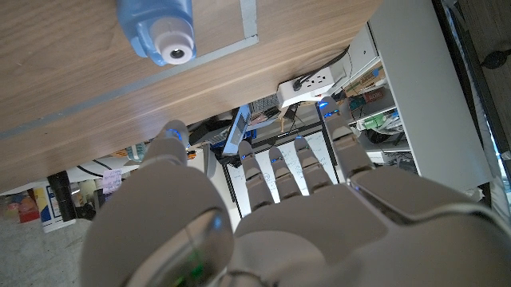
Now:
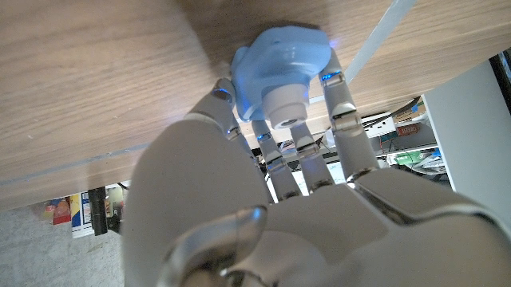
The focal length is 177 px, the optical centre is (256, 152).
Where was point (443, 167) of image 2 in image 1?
[402, 127]
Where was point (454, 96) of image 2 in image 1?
[409, 57]
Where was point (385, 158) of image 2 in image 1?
[355, 124]
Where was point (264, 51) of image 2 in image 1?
out of view
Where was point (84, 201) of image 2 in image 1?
[51, 195]
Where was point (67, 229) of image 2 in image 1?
[38, 226]
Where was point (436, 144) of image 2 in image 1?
[395, 106]
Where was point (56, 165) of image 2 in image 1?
out of view
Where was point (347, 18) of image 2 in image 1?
out of view
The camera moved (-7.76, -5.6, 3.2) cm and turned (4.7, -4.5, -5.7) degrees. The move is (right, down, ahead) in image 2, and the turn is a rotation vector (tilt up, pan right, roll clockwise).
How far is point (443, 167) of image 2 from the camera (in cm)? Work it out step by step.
Match in image 1: (402, 127)
Lens distortion: small
Corrected for the turn = (402, 127) rotated by (-4.7, 4.5, 5.7) degrees = (427, 157)
Shift in x = 427 - 443 = -16 px
Pixels from centre = 427 - 256 = 171 px
Depth = (focal length * move right - pixels from centre * move ahead) / shift = (177 * (-7.76) - 171 * 3.2) / (-16) = (-1373.52 - 547.2) / (-16) = -1920.72 / (-16) = 120.0 cm
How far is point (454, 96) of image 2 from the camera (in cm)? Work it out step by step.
Match in image 1: (409, 57)
Lens distortion: small, but non-square pixels can throw off triangulation
Depth by eye: about 111.9 cm
